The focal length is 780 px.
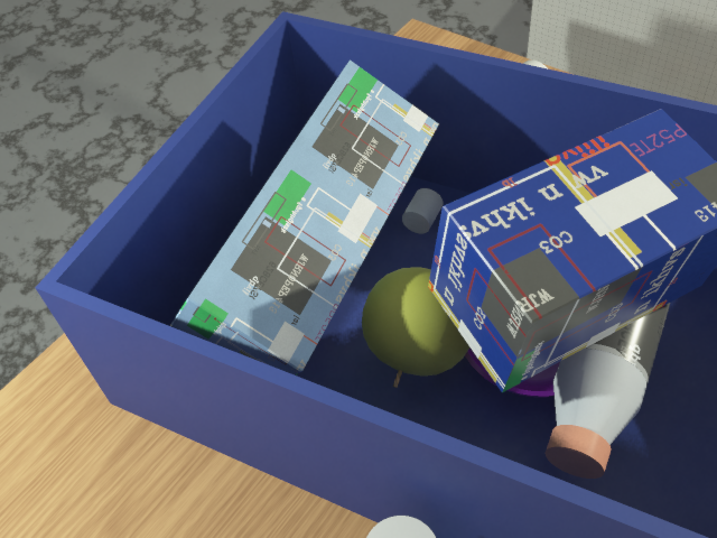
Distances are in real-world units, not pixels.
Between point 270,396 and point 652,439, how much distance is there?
227 mm

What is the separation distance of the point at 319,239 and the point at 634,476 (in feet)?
0.71

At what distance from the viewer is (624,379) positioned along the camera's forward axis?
40.1 centimetres

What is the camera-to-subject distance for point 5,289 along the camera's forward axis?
1.58 meters

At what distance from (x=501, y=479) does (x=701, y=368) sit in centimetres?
21.4

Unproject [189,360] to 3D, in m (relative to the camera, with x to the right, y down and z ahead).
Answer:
(-0.082, 0.044, 0.378)

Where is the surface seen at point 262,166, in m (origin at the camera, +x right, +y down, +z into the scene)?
(-0.069, -0.074, 0.565)

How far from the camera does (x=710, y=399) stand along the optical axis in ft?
1.51

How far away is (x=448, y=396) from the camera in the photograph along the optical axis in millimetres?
475

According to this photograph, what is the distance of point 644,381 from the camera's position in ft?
1.35

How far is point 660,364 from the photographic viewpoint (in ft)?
1.57

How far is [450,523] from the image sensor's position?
0.38 metres

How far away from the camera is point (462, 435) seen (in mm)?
458

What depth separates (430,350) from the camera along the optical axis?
0.43m

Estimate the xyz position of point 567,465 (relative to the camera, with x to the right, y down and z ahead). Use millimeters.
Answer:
(108, 101, 404)

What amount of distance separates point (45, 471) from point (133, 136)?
1.49 meters

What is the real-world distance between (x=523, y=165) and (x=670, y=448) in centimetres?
20.6

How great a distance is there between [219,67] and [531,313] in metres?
1.80
